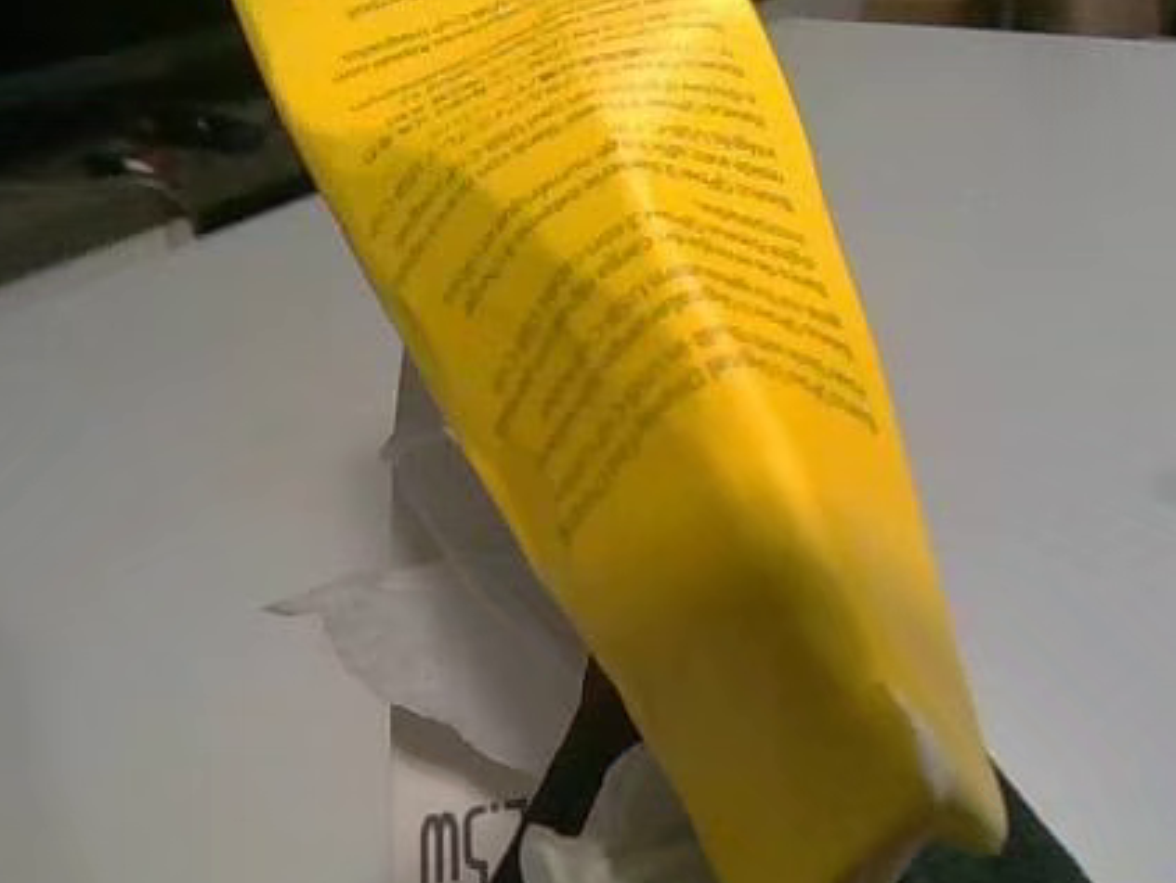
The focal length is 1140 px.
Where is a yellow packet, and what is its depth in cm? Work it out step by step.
Pixel: (522, 73)
Edges: (453, 428), (838, 245)
Apparent span = √((838 - 453)² + (428 - 245)²) = 426 px
Physical span ≈ 3.1 cm
Distance = focal length · physical span / apparent span = 1140 · 3.1 / 426 = 8.3 cm
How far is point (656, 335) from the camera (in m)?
0.069
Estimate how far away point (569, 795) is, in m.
0.074
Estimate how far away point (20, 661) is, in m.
0.301
